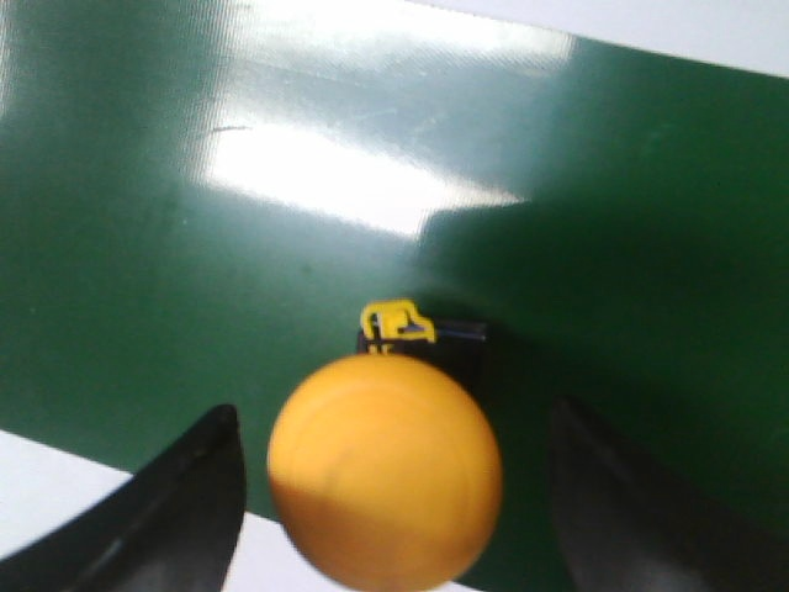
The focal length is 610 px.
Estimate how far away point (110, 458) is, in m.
0.18
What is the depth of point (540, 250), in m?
0.16
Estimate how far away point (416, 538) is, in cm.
9.8
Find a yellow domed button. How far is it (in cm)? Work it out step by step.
Location: (385, 461)
Edge pixels: (269, 473), (501, 473)
Size in pixels = 501 - 269 = 232 px
Physical size: about 4.0 cm
Depth = focal length * physical size / size in pixels = 610 * 4.0 / 232 = 10.5 cm
